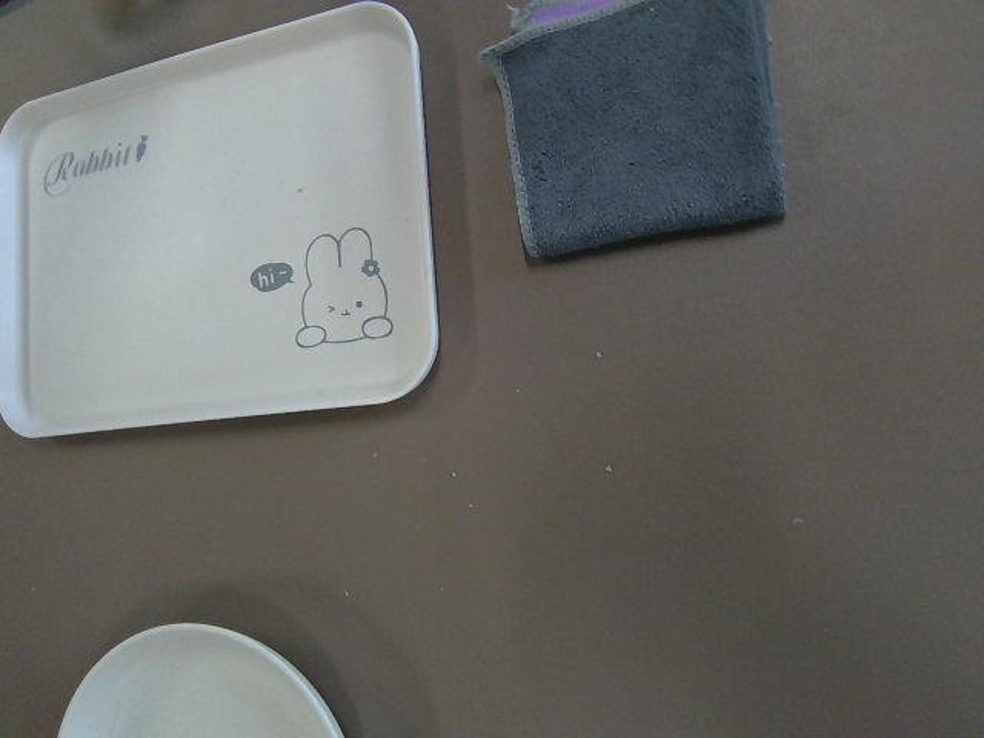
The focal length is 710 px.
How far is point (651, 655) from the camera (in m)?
0.33
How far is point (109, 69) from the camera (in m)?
0.47
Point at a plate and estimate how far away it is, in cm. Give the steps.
Position in the image: (217, 254)
Endpoints: (191, 53), (227, 417)
Size in pixels = √((227 − 191)² + (417 − 53)²) = 366 px
Real size ≈ 22.7 cm
Distance = focal length × real size / size in pixels = 710 × 22.7 / 366 = 44.0 cm
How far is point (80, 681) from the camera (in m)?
0.43
